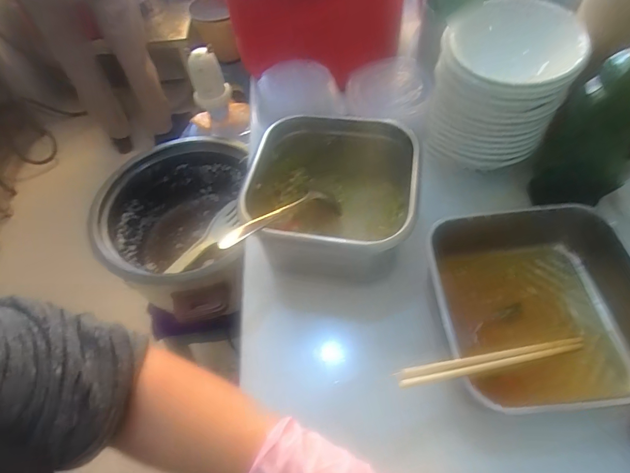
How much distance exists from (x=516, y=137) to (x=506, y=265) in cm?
15.3

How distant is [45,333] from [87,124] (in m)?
1.784

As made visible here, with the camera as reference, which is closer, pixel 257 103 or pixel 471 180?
pixel 471 180

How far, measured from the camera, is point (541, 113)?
443 mm

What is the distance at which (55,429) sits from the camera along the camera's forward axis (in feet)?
0.751

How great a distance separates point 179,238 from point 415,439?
0.681m

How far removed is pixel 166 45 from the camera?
1.725 meters

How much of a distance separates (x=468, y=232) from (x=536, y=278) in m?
0.100

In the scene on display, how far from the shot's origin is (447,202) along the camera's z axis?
53.4 centimetres

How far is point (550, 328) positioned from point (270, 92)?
18.04 inches

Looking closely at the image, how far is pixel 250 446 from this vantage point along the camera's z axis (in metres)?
0.292

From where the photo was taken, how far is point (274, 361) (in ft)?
1.407

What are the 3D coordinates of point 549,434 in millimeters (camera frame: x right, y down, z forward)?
(212, 180, 355)

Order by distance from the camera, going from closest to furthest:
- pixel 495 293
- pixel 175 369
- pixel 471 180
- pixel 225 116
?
pixel 175 369 < pixel 495 293 < pixel 471 180 < pixel 225 116

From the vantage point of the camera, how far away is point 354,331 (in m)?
0.437

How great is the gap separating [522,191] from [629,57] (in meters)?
0.200

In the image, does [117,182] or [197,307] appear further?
[117,182]

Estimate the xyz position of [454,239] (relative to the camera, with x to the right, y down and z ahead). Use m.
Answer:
(0.154, 0.003, 0.435)

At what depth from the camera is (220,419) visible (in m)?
0.295

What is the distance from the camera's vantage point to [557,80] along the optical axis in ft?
1.331

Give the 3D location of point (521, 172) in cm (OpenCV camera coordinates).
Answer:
(26.6, -8.2, 50.3)

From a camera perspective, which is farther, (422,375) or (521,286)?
(521,286)

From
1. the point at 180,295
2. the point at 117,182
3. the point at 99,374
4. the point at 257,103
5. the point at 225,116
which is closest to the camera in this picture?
the point at 99,374
